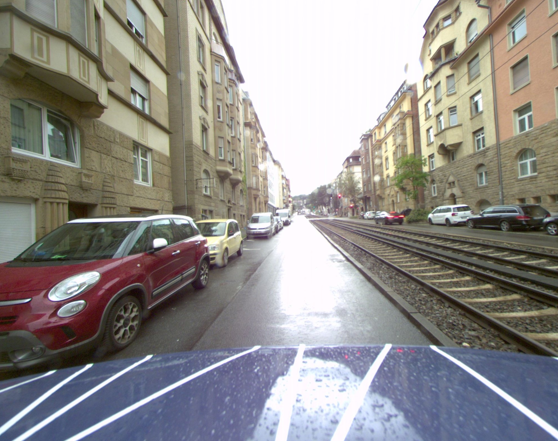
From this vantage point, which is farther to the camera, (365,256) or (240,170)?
(240,170)

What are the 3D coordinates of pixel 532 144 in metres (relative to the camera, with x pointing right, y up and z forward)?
(17.50, 5.25, 15.88)

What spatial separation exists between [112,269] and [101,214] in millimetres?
7012

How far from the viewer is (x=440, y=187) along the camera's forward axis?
2785 cm

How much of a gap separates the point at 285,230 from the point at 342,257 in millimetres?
17187

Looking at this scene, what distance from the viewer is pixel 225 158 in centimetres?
2179

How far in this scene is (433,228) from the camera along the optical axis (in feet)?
63.8

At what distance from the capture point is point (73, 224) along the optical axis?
956 cm

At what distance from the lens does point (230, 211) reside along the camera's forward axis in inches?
990

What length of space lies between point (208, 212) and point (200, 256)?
13.9 meters

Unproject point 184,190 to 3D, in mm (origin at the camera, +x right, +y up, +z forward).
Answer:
(-5989, 1955, 16957)

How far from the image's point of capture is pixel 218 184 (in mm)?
21444

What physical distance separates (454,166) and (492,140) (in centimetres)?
548

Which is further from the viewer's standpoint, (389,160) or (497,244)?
(389,160)

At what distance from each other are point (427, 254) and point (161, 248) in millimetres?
8424

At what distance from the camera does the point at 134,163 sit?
1163 cm

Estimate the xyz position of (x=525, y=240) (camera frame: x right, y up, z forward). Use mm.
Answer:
(11110, -905, 10488)

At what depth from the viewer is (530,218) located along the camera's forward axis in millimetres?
12151

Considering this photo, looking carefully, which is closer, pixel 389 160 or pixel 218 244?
pixel 218 244

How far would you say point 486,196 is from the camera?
67.7 feet

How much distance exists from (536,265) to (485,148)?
63.5 ft

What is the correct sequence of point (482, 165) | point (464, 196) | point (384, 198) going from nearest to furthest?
point (482, 165) → point (464, 196) → point (384, 198)

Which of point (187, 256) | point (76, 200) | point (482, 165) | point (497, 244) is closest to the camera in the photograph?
point (187, 256)
